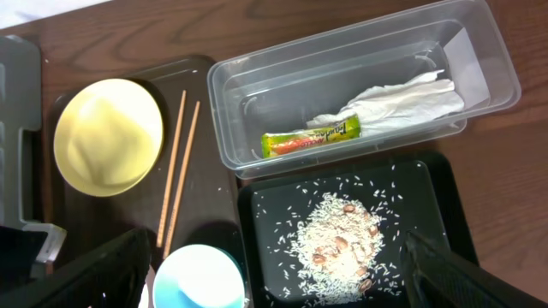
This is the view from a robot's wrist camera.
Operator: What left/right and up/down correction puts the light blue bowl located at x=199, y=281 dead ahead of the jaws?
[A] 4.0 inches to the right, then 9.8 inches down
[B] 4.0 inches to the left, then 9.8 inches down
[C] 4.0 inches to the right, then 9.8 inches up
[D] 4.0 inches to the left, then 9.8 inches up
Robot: [B] 4.0 inches to the left, then 9.8 inches down
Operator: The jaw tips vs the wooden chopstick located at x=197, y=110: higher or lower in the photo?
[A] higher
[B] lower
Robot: [B] lower
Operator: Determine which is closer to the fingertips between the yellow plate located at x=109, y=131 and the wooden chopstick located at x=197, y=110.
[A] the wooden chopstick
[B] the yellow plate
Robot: [A] the wooden chopstick
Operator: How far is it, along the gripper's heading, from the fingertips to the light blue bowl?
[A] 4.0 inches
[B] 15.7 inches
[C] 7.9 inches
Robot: [C] 7.9 inches
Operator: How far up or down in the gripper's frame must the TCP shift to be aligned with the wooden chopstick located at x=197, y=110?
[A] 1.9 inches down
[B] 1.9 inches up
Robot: [A] 1.9 inches down
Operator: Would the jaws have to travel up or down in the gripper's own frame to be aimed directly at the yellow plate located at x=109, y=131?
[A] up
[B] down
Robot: [B] down
